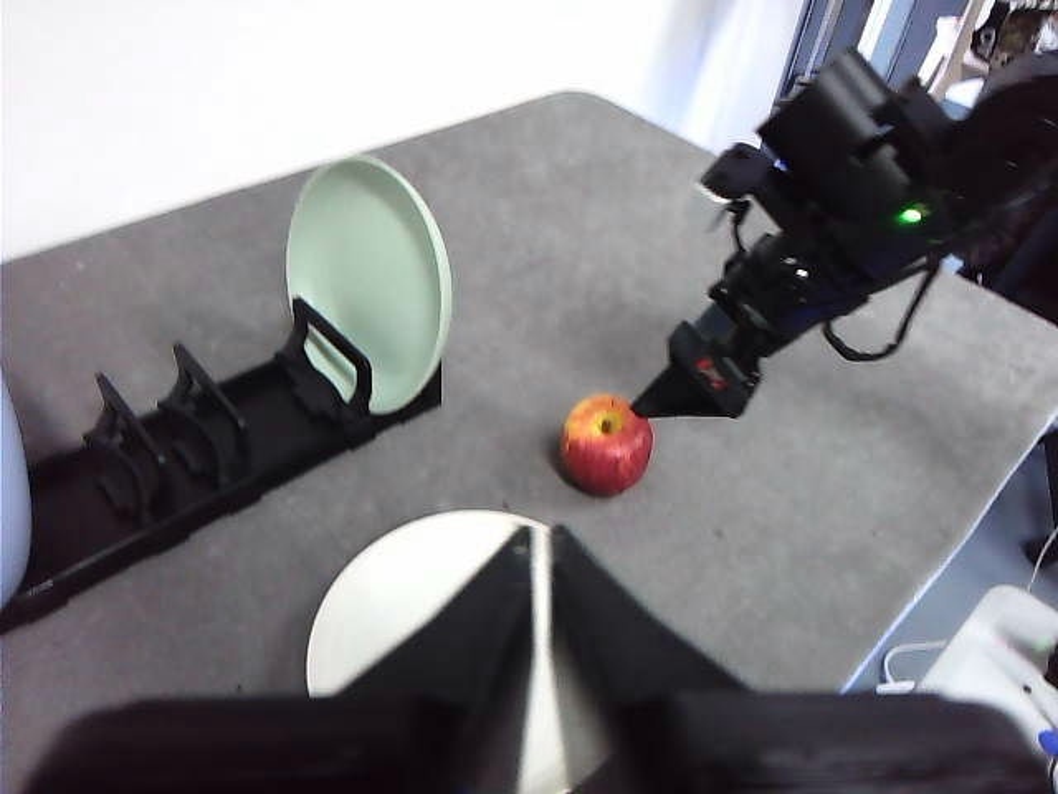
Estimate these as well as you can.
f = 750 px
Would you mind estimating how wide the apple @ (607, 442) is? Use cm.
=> 7.1 centimetres
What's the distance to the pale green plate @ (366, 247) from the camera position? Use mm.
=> 607 millimetres
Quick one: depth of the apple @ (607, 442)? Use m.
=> 0.552 metres
